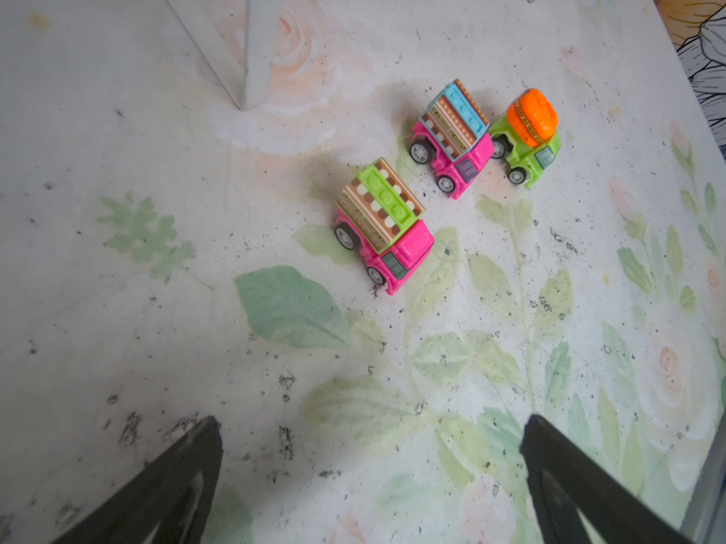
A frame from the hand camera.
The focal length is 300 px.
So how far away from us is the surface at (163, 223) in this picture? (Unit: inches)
4.8
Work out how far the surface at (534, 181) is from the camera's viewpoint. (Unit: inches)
7.9
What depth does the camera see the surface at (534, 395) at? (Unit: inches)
7.2
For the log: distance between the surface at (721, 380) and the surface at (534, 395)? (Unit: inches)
10.3
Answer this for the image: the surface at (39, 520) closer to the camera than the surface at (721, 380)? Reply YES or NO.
YES.
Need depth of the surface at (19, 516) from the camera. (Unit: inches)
3.7
